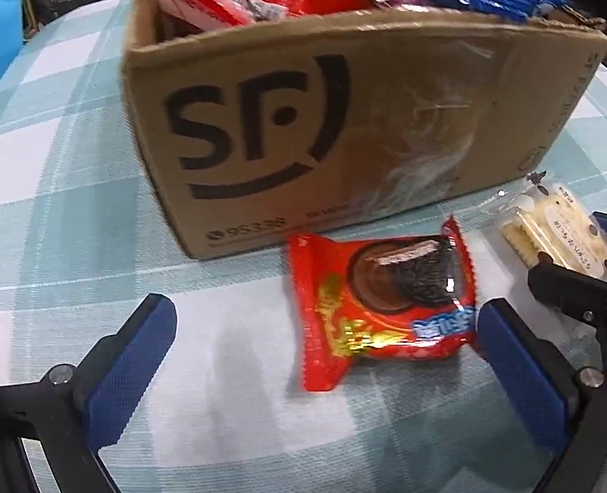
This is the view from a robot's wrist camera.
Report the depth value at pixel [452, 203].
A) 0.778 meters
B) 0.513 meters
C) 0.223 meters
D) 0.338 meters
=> C
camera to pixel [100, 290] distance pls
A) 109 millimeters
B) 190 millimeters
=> B
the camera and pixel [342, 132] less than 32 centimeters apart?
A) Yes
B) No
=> A
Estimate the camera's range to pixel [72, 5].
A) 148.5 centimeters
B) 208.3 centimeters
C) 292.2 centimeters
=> A
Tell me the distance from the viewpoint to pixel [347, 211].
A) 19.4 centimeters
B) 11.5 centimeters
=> A
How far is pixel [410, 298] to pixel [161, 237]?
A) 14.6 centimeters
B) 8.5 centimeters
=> A
